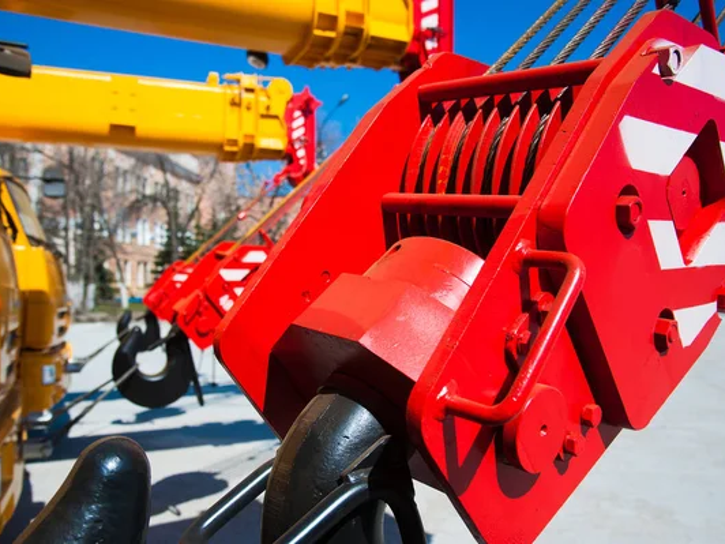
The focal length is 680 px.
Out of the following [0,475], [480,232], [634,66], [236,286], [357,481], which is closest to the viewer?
[357,481]

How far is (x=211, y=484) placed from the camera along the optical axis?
4.65 metres

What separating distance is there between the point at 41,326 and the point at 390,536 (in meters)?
2.79

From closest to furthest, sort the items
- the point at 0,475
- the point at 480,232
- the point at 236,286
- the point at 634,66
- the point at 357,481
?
the point at 357,481 < the point at 634,66 < the point at 480,232 < the point at 0,475 < the point at 236,286

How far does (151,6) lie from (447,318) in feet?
8.25

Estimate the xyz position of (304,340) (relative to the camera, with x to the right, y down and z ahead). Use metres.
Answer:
(-0.13, 0.16, 1.54)

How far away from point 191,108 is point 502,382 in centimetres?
490

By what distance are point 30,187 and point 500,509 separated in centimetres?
3471

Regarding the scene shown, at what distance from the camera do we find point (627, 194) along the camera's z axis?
4.97ft

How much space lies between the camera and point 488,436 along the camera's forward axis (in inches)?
52.4

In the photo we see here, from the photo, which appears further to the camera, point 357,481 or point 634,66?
point 634,66

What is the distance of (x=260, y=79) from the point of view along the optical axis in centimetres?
622

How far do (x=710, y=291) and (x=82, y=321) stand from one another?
1949 cm

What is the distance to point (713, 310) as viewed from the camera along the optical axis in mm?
1858

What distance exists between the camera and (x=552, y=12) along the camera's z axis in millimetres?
2240

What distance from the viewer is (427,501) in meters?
4.04

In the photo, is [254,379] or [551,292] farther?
[254,379]

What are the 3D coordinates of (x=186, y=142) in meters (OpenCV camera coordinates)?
(-1.49, -1.09, 5.67)

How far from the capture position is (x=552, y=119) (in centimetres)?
172

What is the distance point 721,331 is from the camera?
13249 millimetres

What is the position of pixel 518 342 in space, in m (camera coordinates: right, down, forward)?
(0.31, 0.14, 1.37)

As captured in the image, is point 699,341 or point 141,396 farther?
point 141,396

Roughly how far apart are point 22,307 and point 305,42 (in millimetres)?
2582
